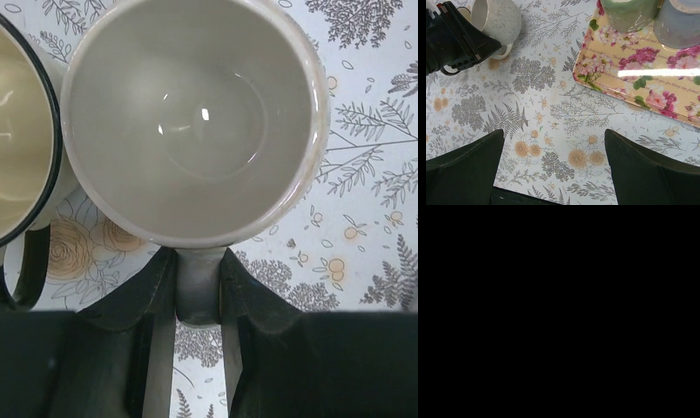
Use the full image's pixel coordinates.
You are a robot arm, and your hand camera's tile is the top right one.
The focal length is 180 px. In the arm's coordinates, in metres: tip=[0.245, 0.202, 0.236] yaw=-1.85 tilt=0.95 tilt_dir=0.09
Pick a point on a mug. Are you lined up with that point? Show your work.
Mug: at (498, 20)
Spot straight below the gripper: (607, 119)
Offset right in the image ≈ -0.187 m
Offset up in the image ≈ 0.192 m
Image right, in the arm's axes = (cos(yaw), sin(yaw)) = (cos(-1.85), sin(-1.85)) = (-0.276, -0.961)
Image up, in the arm's axes = (-sin(yaw), cos(yaw)) = (0.961, -0.276)
Move = offset right × image right + offset up × image up = -0.187 × (-0.276, -0.961) + 0.192 × (0.961, -0.276) = (0.236, 0.127) m
New position = tip + move = (0.245, 0.202) + (0.236, 0.127) = (0.481, 0.329) m
Distance to move = √(0.236² + 0.127²) = 0.268 m
Lined up (within 0.02 m)? 0.268 ≥ 0.02, so no
